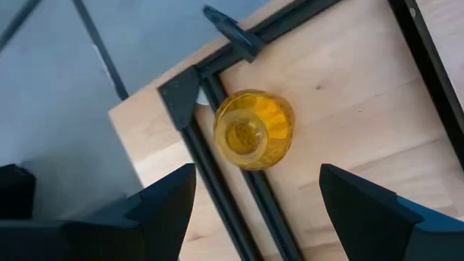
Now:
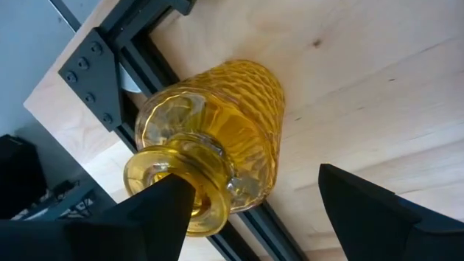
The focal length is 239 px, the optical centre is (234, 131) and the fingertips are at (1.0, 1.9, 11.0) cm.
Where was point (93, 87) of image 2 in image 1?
[177, 99]
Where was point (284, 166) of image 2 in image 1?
[291, 167]
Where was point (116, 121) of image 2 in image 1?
[185, 123]
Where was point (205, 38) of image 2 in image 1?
[254, 79]
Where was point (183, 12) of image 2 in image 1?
[250, 61]
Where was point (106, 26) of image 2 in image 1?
[199, 64]
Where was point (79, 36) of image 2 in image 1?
[178, 69]
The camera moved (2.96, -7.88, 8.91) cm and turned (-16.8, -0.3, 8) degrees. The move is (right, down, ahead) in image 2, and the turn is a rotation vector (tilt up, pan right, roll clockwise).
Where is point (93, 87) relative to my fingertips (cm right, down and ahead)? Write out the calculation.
Same point in image 1: (177, 99)
Lens distortion: small
Without the rotation = (177, 99) rotated by (16.8, 0.3, -8) degrees = (164, 32)
Disparity in x = 164 − 93 = 71 px
Pixels from centre = 164 − 234 = -70 px
Depth = (focal length × move right − pixels from centre × move ahead) / disparity = (239 × 2.96 − (-70) × 8.91) / 71 = (707.44 − (-623.7)) / 71 = 1331.14 / 71 = 18.7 cm
Right of the camera ≈ -11.2 cm
Down from the camera ≈ -3.5 cm
From the fingertips = (right, down, depth) − fingertips = (-11.2, -3.5, 18.7) − (1.0, 1.9, 11.0) = (-12.2, -5.4, 7.7) cm
Between the fingers? no
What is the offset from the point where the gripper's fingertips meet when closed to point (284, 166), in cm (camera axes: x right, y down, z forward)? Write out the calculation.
Same point in image 1: (291, 167)
Lens distortion: small
Without the rotation = (291, 167) rotated by (16.8, 0.3, -8) degrees = (292, 88)
Disparity in y = 88 − 166 = -78 px
Pixels from centre = 88 − 131 = -43 px
Depth = (focal length × move down − pixels from centre × move ahead) / disparity = (239 × (-7.88) − (-43) × 8.91) / (-78) = (-1883.32 − (-383.13)) / (-78) = -1500.19 / (-78) = 19.2 cm
Right of the camera = (x − centre x) × depth / focal length = (284 − 234) × 19.2 / 239 = 4.0 cm
Down from the camera = (y − centre y) × depth / focal length = (166 − 131) × 19.2 / 239 = 2.8 cm
From the fingertips = (right, down, depth) − fingertips = (4.0, 2.8, 19.2) − (1.0, 1.9, 11.0) = (3.0, 0.9, 8.2) cm
Between the fingers? no
